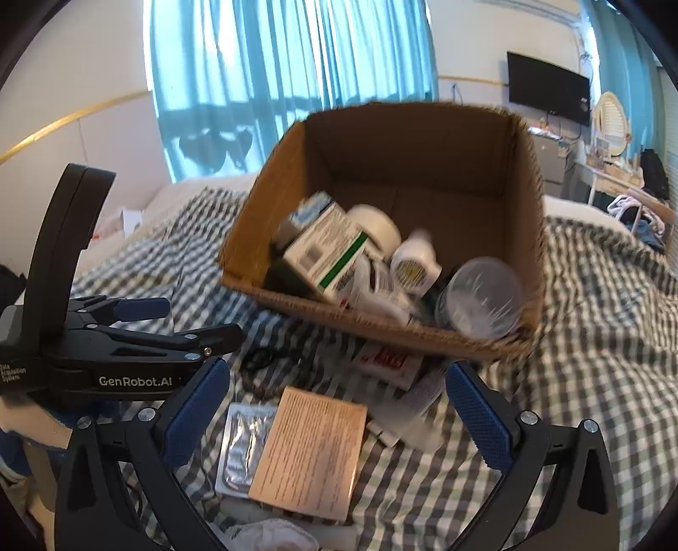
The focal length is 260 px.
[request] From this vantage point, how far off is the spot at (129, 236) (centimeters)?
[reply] Its depth is about 37.2 centimeters.
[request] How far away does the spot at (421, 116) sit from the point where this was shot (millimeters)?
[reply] 237 millimeters from the camera.
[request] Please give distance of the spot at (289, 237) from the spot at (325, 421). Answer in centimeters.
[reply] About 18.8 centimeters.
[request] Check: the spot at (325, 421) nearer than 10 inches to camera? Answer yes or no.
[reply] Yes
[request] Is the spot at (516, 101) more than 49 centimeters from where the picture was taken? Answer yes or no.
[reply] Yes
